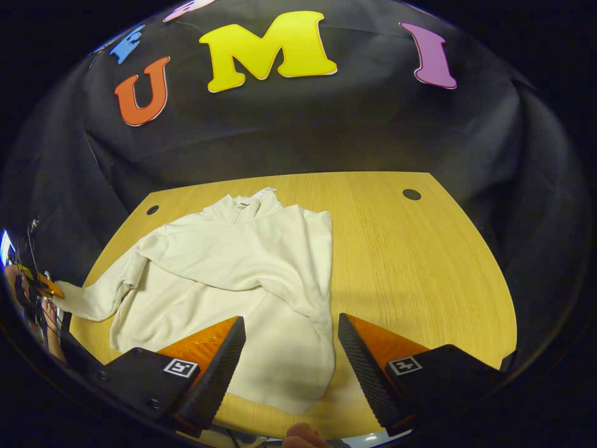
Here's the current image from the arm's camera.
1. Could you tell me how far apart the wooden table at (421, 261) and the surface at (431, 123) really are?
around 47.9 centimetres
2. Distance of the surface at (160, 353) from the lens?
around 6.8 centimetres
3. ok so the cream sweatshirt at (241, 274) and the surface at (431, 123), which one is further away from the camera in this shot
the surface at (431, 123)
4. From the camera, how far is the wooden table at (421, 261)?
around 32.8 centimetres
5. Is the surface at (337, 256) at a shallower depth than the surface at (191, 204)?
yes
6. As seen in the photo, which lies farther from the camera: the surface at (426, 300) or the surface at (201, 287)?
the surface at (201, 287)
